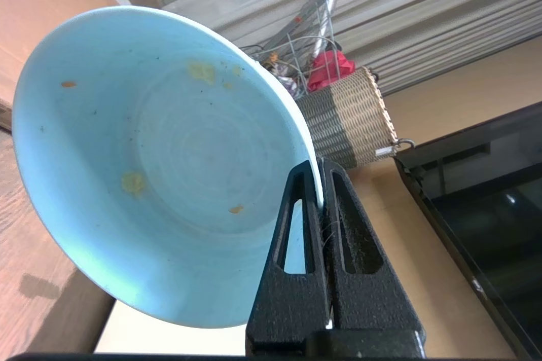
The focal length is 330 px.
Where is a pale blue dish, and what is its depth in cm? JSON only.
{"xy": [161, 133], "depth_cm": 15.9}
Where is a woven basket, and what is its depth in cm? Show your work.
Position in the image: (355, 140)
Edges: (332, 83), (364, 164)
Apparent span = sqrt((364 - 332)**2 + (164 - 83)**2) = 87 px
Actual span ~ 27.1 cm
Depth = focal length * actual span / apparent span = 330 * 27.1 / 87 = 102.8 cm
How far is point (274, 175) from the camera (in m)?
0.153
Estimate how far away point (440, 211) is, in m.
0.916
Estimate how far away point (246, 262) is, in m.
0.173
